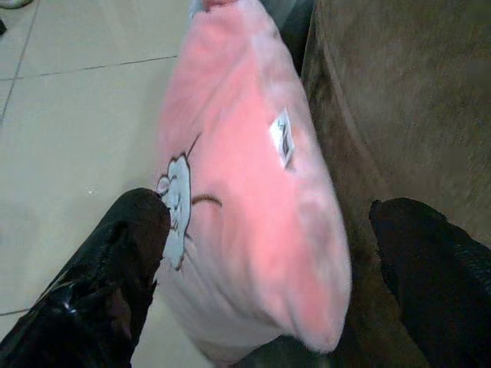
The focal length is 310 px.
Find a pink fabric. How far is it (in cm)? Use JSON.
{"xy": [219, 115], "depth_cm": 18.8}
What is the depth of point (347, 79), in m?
0.180
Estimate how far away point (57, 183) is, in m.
0.601
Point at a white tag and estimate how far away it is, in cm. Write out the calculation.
Pixel: (280, 129)
Endpoints: (273, 141), (292, 136)
Apparent span = sqrt((292 - 273)^2 + (141 - 136)^2) = 20 px
True span: about 1.0 cm
Depth = focal length * true span / apparent span = 310 * 1.0 / 20 = 15.5 cm
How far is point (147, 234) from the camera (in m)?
0.081
